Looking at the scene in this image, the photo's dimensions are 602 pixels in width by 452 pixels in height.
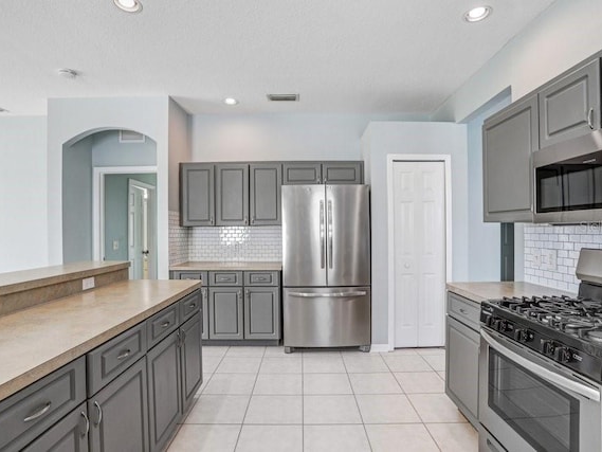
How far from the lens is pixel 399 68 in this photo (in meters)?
3.23

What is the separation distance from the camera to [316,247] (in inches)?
147

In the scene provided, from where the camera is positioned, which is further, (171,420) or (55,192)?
(55,192)

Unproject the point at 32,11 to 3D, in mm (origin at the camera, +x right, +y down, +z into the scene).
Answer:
(-1794, -1434, 2374)

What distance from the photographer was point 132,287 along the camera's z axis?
247 centimetres

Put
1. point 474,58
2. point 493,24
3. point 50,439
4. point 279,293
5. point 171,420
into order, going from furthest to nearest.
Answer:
1. point 279,293
2. point 474,58
3. point 493,24
4. point 171,420
5. point 50,439

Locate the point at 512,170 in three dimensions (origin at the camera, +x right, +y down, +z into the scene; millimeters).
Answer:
(1356, -352, 2251)

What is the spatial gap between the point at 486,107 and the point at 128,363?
11.5 ft

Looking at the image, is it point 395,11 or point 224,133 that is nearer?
point 395,11

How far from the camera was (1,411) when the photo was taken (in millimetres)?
938

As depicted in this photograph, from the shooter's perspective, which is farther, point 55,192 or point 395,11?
point 55,192

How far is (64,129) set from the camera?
3979 millimetres

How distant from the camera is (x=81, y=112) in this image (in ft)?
13.0

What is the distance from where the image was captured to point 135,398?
5.41 feet

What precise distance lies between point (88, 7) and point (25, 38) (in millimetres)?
790

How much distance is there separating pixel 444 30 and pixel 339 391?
2896mm

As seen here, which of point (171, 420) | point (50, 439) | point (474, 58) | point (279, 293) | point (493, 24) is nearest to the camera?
point (50, 439)

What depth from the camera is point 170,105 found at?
3.99m

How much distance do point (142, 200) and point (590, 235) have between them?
6117 mm

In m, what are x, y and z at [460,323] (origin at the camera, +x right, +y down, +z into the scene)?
(1.07, 0.65, 2.34)

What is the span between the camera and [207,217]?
4263mm

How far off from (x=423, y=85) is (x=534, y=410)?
309 centimetres

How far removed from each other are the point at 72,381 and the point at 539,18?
10.9 ft
